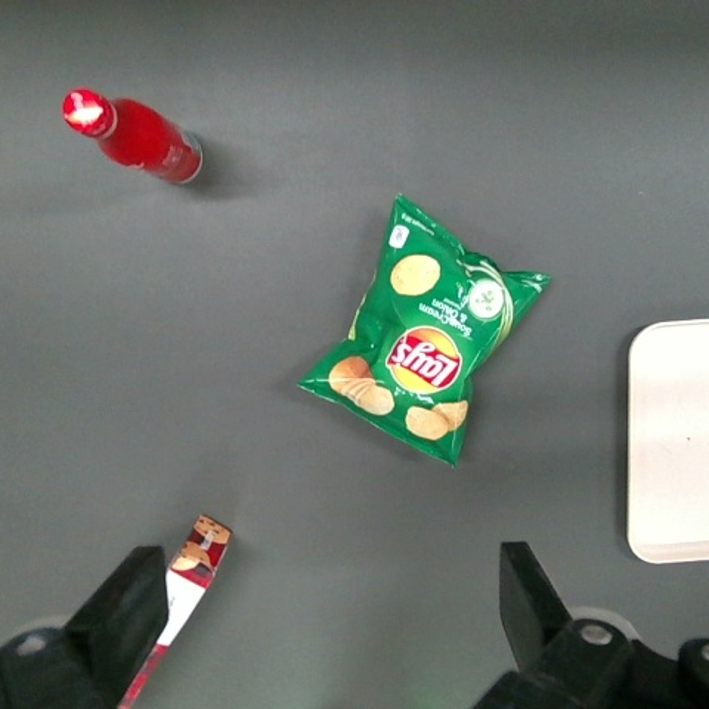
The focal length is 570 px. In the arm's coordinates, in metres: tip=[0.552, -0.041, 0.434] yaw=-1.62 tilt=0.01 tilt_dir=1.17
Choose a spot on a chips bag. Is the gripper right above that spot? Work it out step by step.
Chips bag: pixel (440, 306)
Where the gripper would land: (359, 353)
Offset right in the image ~ 0.072 m
Offset up in the image ~ 0.045 m
Image right, in the arm's axes = (cos(yaw), sin(yaw)) = (cos(-1.62), sin(-1.62)) = (-0.049, -0.999)
Image up, in the arm's axes = (-sin(yaw), cos(yaw)) = (0.999, -0.049)
Move = offset right * image right + offset up * image up = 0.072 * (-0.049, -0.999) + 0.045 * (0.999, -0.049) = (0.041, -0.074) m
Target = tip + move = (0.552, -0.041) + (0.041, -0.074) = (0.593, -0.115) m
Length of the move = sqrt(0.041**2 + (-0.074)**2) = 0.085 m
Lined up (within 0.02 m)? 0.085 >= 0.02, so no
